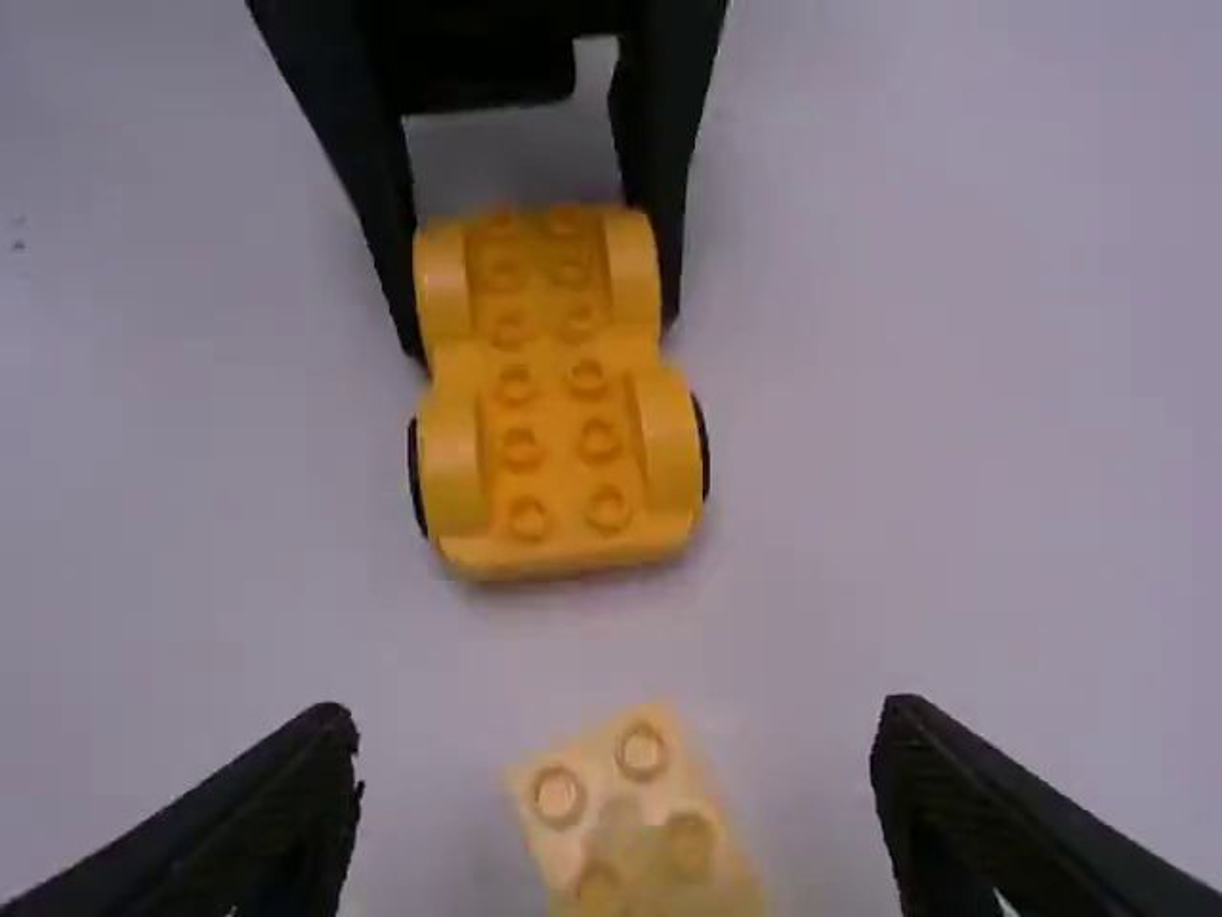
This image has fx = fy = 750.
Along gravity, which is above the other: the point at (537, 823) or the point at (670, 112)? It's the point at (670, 112).
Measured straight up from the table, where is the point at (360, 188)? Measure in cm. Its height is 4.6 centimeters.
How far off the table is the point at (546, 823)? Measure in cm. It's 1.7 centimeters up.
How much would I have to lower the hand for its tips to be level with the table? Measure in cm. The tips are 6.2 centimeters up.
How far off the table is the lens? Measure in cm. It's 16.2 centimeters up.
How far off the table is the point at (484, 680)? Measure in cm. Its height is 0.0 centimeters.
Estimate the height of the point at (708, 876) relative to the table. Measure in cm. Its height is 1.6 centimeters.
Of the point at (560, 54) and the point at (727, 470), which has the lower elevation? The point at (727, 470) is lower.
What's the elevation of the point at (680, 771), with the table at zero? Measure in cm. Its height is 1.6 centimeters.
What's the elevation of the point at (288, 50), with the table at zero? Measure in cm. It's 6.9 centimeters up.
